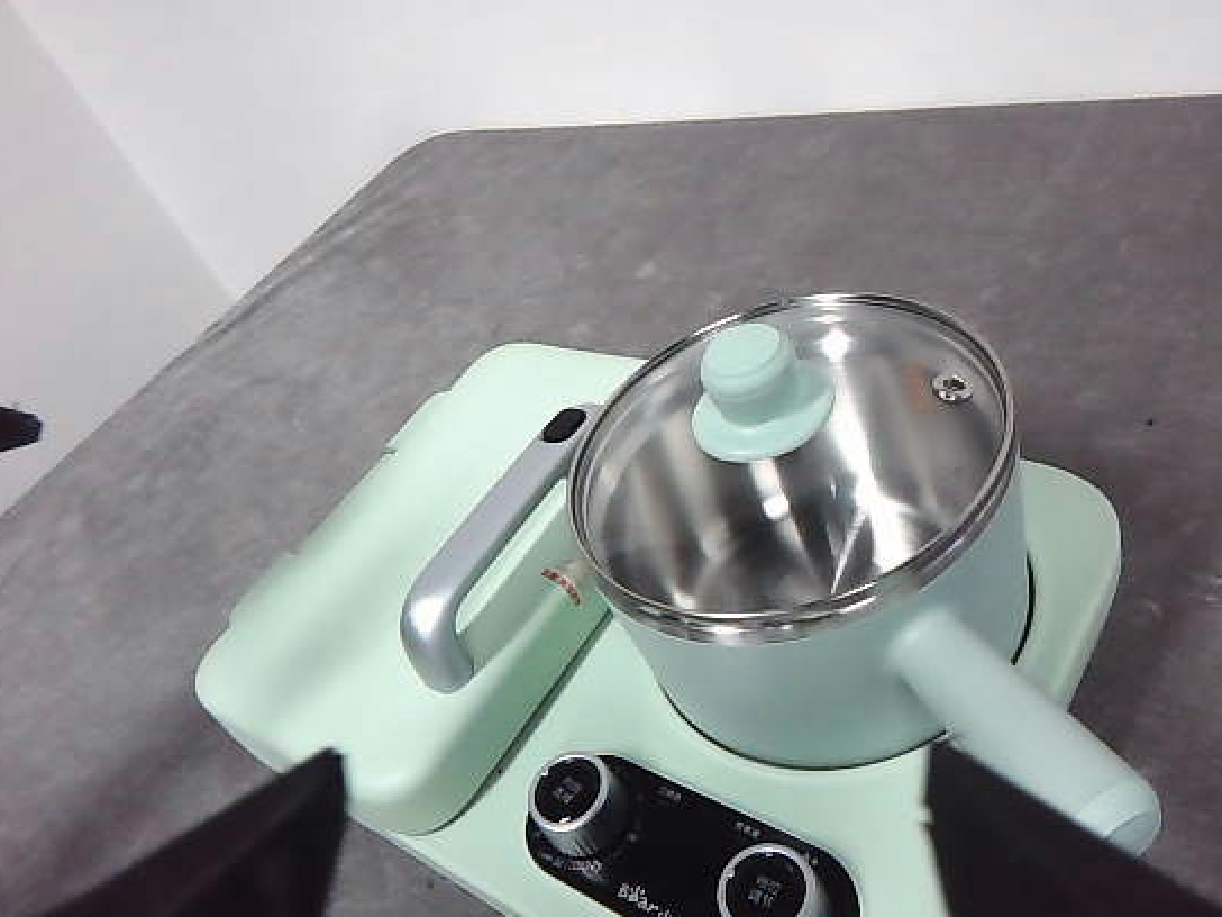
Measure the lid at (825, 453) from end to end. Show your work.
Physical size ≈ 15.2 cm
Opposite edges: (580, 545), (1005, 387)
Size in pixels = √((1005 − 580)² + (545 − 387)²) = 453 px
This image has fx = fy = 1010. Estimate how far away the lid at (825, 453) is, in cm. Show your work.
Distance = focal length × physical size / size in pixels = 1010 × 15.2 / 453 = 33.9 cm
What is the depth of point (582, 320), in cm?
71.5
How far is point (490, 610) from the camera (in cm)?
40.8
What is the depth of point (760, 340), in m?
0.33
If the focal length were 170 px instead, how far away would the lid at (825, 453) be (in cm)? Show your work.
Distance = focal length × physical size / size in pixels = 170 × 15.2 / 453 = 5.7 cm
